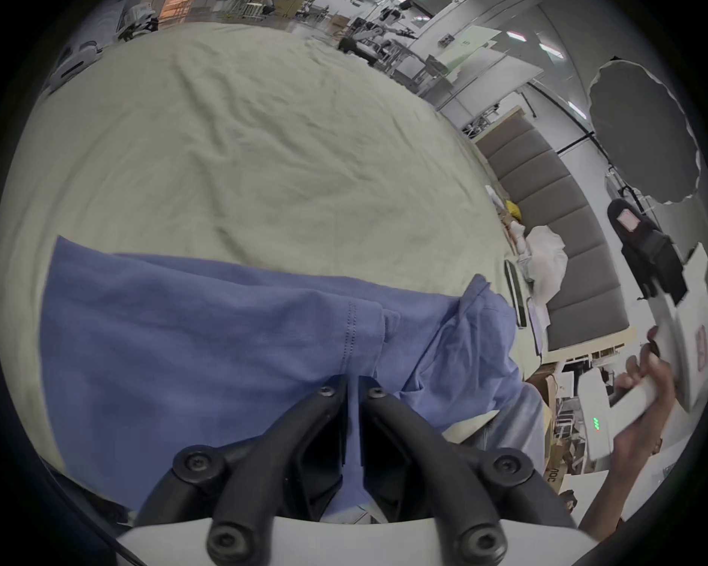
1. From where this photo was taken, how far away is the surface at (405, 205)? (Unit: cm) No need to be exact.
23
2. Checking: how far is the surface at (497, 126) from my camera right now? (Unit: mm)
755
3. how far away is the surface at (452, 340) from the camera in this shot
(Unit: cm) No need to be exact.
16
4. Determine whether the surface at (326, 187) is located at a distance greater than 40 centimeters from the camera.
Nope.
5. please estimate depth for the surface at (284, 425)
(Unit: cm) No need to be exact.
6
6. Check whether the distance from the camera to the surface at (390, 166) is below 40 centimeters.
Yep.
